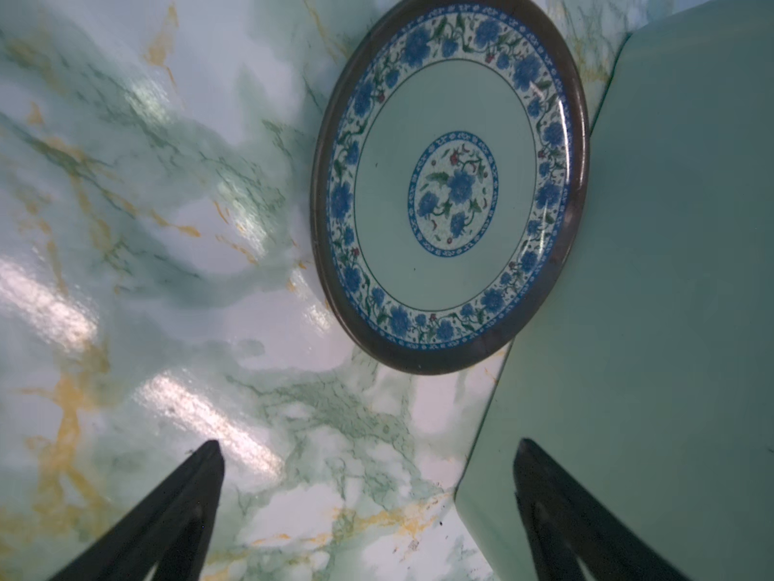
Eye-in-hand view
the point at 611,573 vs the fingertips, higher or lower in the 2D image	lower
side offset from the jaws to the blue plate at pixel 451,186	right: 42 mm
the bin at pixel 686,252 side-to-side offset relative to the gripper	right: 144 mm
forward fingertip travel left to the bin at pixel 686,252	70 mm
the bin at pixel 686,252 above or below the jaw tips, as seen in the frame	above
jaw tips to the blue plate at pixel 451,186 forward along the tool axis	91 mm
